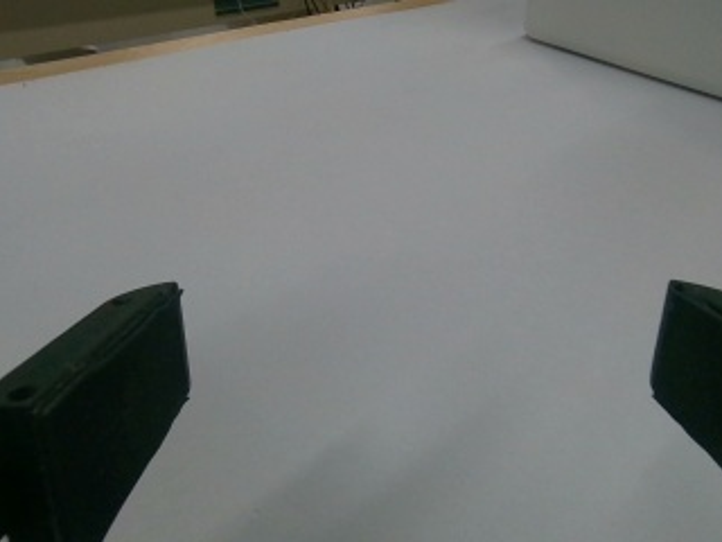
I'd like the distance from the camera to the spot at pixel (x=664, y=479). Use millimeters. about 134 millimeters
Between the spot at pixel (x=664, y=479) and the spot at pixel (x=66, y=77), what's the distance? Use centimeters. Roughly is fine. about 40 centimeters
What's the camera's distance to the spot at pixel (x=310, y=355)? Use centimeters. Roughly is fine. about 16 centimeters
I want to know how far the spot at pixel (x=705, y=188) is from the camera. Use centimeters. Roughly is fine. about 26 centimeters
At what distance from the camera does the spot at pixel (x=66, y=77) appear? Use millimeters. about 333 millimeters
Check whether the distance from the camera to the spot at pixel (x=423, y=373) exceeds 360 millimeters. no
